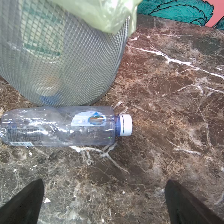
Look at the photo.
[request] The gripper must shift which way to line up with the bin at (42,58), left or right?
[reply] left
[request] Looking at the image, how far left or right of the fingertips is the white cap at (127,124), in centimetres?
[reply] right 3.7
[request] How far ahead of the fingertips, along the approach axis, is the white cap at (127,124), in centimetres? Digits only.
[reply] 9.7
